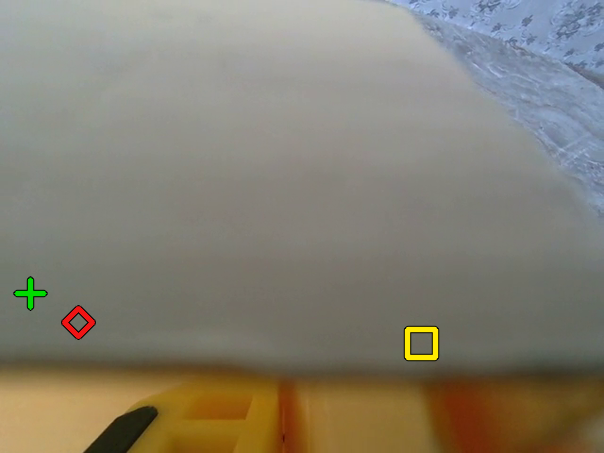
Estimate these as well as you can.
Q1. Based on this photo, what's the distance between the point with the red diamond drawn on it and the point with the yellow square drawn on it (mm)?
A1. 212

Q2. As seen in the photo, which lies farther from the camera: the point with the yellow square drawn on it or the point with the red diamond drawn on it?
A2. point with the yellow square drawn on it

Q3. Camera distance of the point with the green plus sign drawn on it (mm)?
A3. 199

